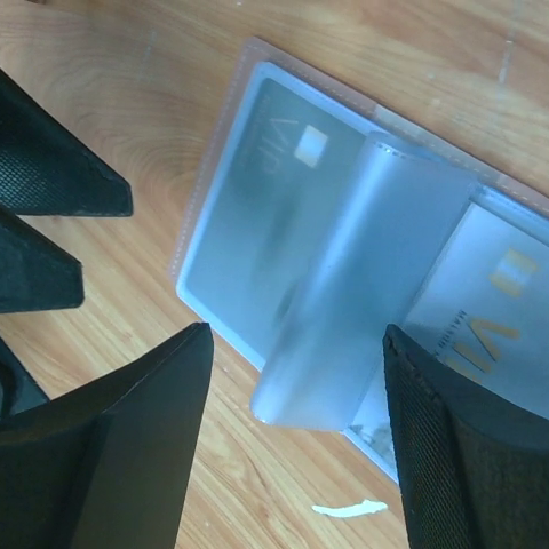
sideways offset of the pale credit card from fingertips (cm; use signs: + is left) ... -6.0
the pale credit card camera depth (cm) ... 12.9
